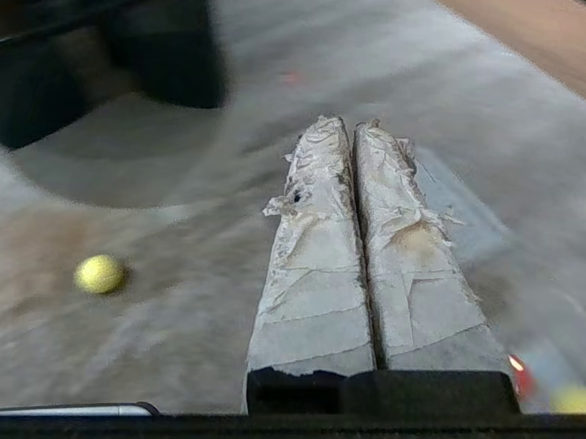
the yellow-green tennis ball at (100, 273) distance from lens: 85.4 centimeters
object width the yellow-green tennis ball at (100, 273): 8.2 centimeters
